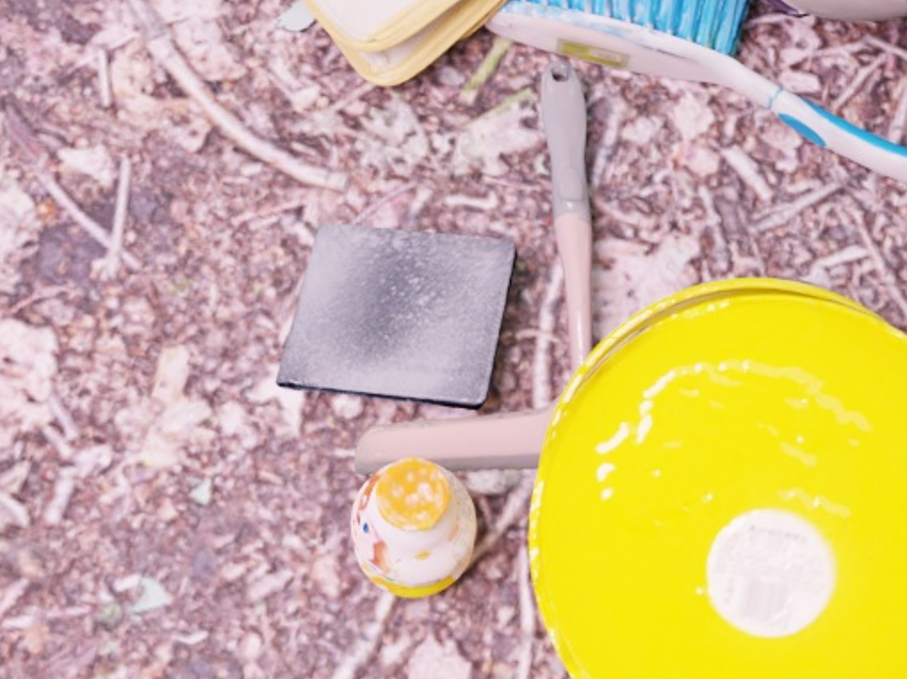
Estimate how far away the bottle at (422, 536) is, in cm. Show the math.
Edge pixels: (414, 457), (414, 598)
Actual span: about 7.0 cm
Span in the image = 598 - 457 = 141 px
Focal length: about 1640 px
Distance from the camera = focal length * actual span / span in the image = 1640 * 7.0 / 141 = 81.4 cm
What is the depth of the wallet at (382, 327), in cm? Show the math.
Edge pixels: (296, 301), (501, 324)
Actual span: about 11.2 cm
Span in the image = sqrt((501 - 296)^2 + (324 - 301)^2) = 206 px
Distance from the camera = focal length * actual span / span in the image = 1640 * 11.2 / 206 = 89.2 cm
